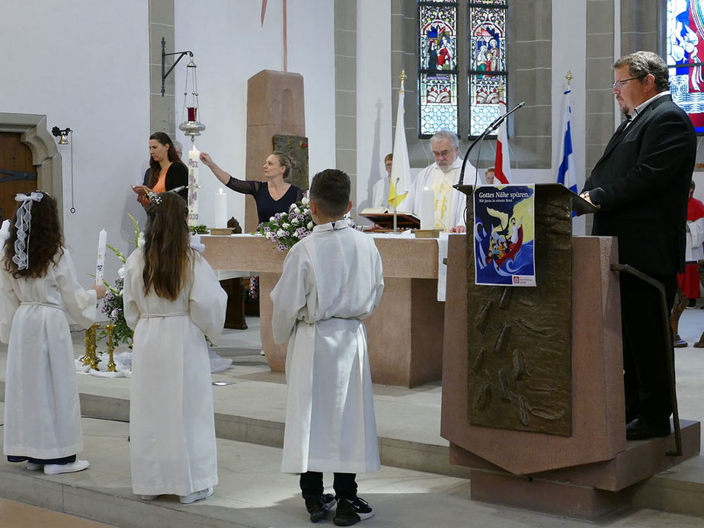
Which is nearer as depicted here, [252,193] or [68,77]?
[252,193]

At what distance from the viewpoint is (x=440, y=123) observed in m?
13.0

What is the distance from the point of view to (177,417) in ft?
13.6

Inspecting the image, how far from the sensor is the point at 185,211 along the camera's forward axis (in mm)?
4141

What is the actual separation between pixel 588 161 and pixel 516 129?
106 centimetres

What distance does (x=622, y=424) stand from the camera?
376cm

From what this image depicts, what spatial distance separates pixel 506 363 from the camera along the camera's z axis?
12.7ft

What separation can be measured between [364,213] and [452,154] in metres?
1.20

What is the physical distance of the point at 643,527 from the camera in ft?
12.4

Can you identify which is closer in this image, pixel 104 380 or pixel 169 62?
pixel 104 380

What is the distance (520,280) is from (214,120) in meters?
7.48

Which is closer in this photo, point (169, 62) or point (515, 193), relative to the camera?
point (515, 193)

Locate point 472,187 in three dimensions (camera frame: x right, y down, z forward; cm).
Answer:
(48, -31, 387)

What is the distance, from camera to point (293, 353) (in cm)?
392

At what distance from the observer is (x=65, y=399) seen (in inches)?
188

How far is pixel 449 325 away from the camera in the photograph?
4.09 m

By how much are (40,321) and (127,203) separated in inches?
210

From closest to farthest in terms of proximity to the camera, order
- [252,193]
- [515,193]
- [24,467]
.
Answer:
[515,193] → [24,467] → [252,193]

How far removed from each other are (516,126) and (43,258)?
30.0ft

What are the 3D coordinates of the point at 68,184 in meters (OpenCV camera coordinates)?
(-2.80, -0.78, 9.52)

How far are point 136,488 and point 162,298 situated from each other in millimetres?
845

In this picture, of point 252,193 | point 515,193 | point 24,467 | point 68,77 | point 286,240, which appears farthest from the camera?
point 68,77

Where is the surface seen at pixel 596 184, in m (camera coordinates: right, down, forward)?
(1.07, -0.35, 4.21)
